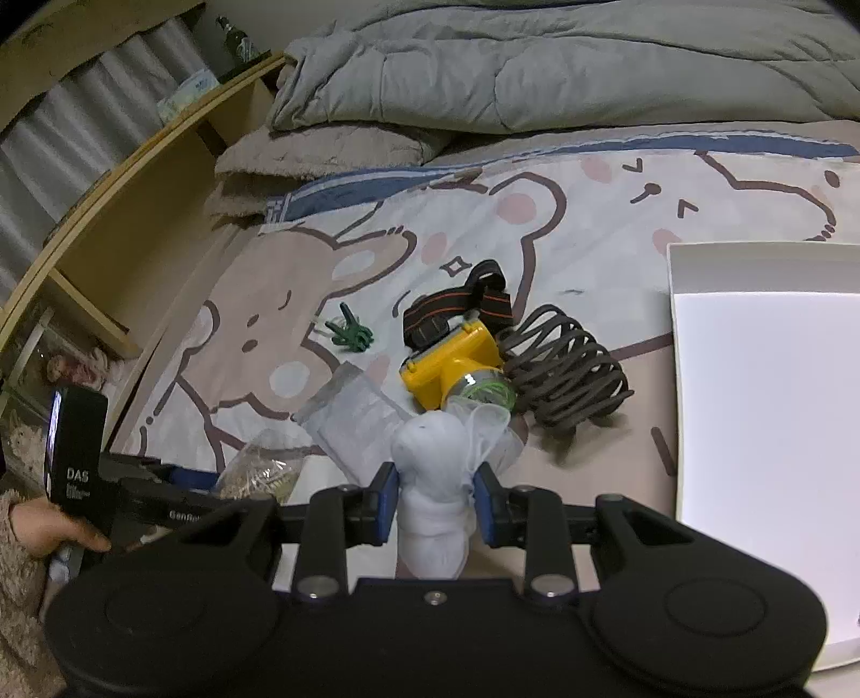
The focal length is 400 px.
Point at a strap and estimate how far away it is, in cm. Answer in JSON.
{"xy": [425, 318], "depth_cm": 32.2}
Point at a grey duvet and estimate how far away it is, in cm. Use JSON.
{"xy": [491, 66], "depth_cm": 50.7}
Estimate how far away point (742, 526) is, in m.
0.170
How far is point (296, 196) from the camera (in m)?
0.632
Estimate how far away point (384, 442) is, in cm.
29.4
